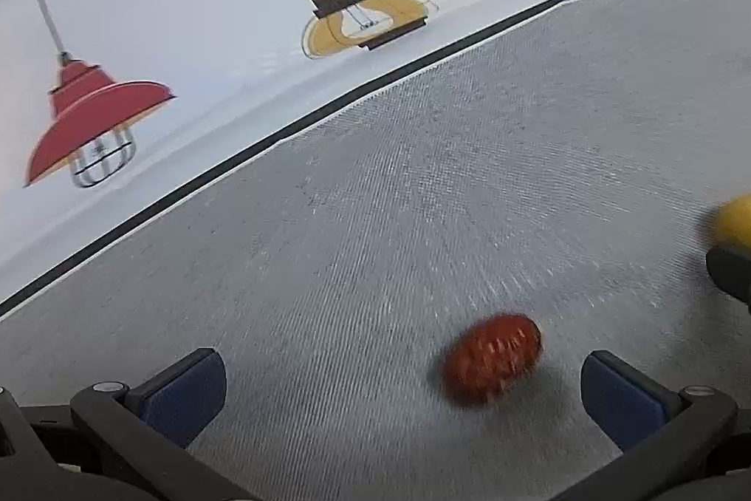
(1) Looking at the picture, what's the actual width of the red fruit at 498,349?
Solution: around 21 millimeters
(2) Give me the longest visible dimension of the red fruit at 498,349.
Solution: around 34 millimeters
